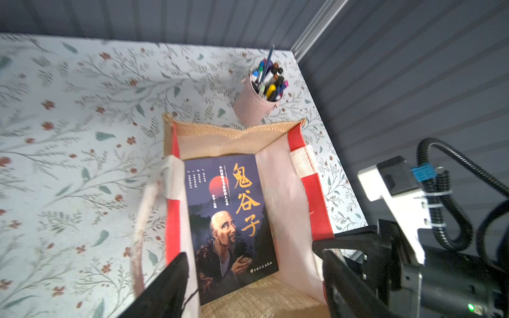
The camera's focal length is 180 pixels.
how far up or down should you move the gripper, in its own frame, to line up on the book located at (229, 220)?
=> 13.4 cm down
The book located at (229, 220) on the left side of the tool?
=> yes
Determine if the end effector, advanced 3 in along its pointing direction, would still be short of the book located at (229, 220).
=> yes
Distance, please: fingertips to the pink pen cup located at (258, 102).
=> 37.4 cm
